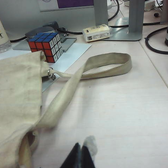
[request] how far is it the point at (16, 32) to the point at (167, 92)
(in cm) Just the number.
[reply] 52.4
[request] I'd like to know the distance between the point at (110, 160) and the point at (13, 30). (in cm) Just the number.
[reply] 54.3
[request] Depth-wise, the point at (5, 141) or the point at (13, 30): which comes first?
[reply] point at (5, 141)
[request] For this image, determine the depth of the point at (110, 160). (in cm) Just the number.
[reply] 19.7
[request] Give me the depth of the point at (56, 64). (in cm) Just the number.
[reply] 41.0
[request] Which has the larger distance to the camera, the point at (16, 32) or the point at (167, 92)?
[reply] point at (16, 32)
